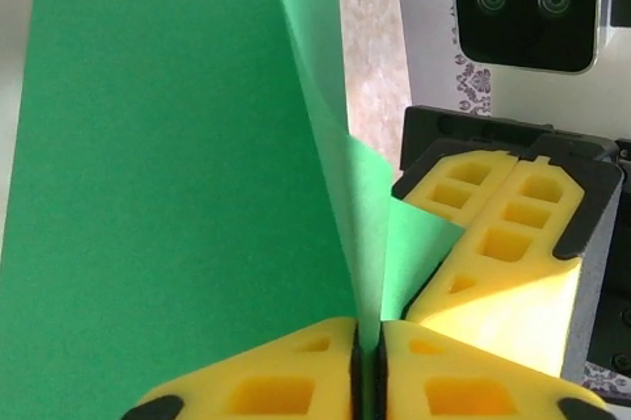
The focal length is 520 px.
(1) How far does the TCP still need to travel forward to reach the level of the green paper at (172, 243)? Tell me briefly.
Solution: 4.2 centimeters more.
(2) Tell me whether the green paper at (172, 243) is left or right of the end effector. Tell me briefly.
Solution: Confirmed: left.
